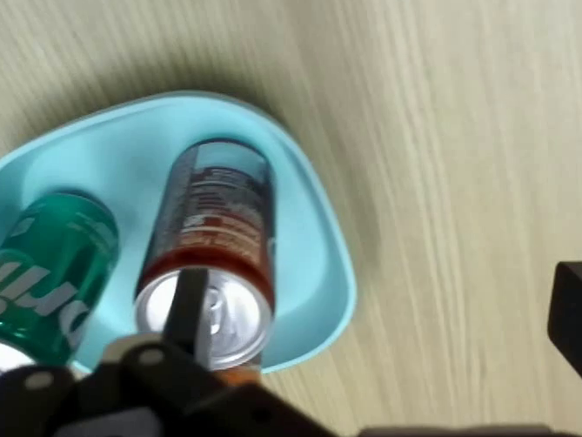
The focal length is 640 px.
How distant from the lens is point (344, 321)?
1.169 feet

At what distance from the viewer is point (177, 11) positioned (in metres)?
0.28

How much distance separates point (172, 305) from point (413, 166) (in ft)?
0.71

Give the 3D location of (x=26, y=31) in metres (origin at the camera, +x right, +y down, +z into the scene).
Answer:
(-0.122, -0.086, 0.291)

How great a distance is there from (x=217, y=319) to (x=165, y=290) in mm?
23

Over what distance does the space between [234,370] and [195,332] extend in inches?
5.44

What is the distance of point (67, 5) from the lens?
0.28 metres

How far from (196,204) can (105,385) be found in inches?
6.40

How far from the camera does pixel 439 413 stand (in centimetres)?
44.5

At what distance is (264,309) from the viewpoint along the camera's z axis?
247 mm

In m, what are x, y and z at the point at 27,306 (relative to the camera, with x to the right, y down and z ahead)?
(-0.115, 0.039, 0.273)

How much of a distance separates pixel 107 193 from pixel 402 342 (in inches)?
8.01

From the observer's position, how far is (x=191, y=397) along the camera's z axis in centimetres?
10.0

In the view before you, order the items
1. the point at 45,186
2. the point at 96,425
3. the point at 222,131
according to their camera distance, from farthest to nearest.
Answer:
the point at 45,186
the point at 222,131
the point at 96,425

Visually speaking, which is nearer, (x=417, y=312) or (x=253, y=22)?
(x=253, y=22)

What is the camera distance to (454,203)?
0.34 metres

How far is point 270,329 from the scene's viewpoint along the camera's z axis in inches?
9.94

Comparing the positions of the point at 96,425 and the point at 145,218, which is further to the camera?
the point at 145,218

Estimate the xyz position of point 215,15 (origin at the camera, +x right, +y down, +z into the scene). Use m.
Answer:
(-0.034, -0.091, 0.286)

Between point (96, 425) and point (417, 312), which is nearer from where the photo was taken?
point (96, 425)

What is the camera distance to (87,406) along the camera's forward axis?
0.11 meters

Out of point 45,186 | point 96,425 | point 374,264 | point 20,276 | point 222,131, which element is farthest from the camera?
point 374,264

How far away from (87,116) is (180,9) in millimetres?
66
